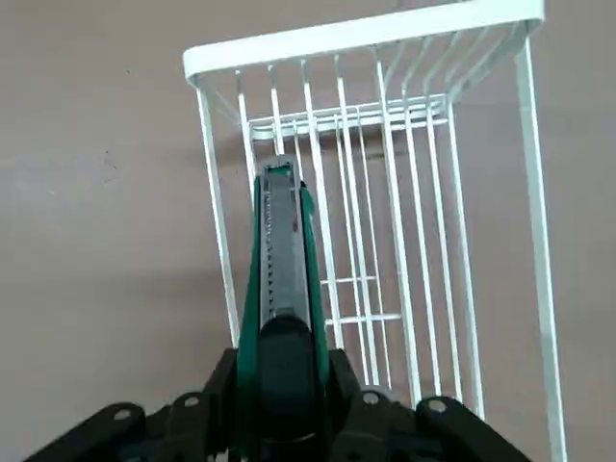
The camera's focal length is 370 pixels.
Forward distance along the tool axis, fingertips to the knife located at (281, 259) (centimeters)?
Approximately 0.8 cm.
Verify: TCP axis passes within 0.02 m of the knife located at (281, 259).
No.
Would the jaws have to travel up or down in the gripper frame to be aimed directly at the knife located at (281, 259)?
Up.
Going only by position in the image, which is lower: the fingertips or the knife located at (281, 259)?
The fingertips.
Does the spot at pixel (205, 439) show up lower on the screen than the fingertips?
Yes.
